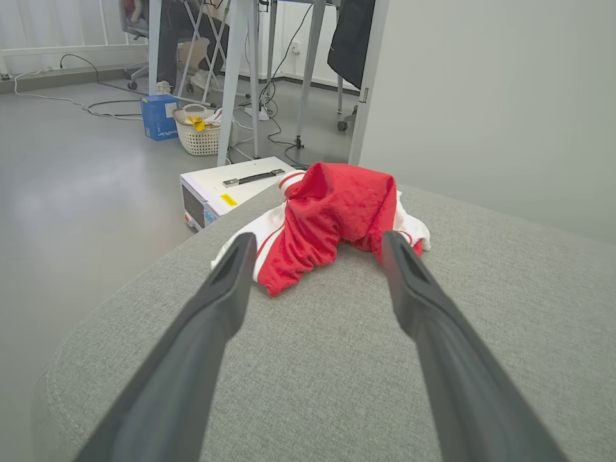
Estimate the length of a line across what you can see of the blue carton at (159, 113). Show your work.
Physical size: about 19.3 cm
Edges: (159, 94), (159, 140)
Size in the image = 140 - 94 = 46 px
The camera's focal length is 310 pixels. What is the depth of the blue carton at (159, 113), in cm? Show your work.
Depth = focal length * physical size / size in the image = 310 * 19.3 / 46 = 130.1 cm
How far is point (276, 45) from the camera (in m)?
2.531
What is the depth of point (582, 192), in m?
0.548
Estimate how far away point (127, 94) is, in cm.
204.4
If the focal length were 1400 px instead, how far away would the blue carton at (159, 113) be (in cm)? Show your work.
Depth = focal length * physical size / size in the image = 1400 * 19.3 / 46 = 587.4 cm
